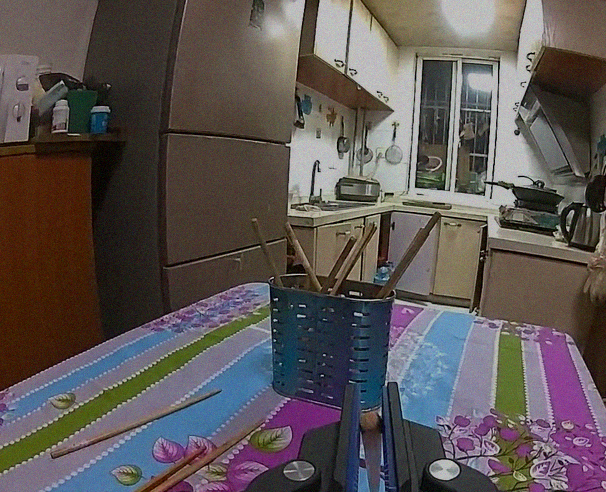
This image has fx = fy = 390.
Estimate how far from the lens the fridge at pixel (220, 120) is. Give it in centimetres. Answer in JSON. {"estimate_cm": 105.6}
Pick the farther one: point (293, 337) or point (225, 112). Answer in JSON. {"estimate": "point (225, 112)"}
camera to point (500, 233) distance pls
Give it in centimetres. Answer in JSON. {"estimate_cm": 163.7}
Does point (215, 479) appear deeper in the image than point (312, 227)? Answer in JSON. {"estimate": false}
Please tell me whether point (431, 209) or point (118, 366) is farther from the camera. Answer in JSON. {"estimate": "point (431, 209)"}
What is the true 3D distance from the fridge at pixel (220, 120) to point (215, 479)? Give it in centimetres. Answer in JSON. {"estimate_cm": 96.0}
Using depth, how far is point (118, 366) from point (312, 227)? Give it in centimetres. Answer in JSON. {"estimate_cm": 138.2}
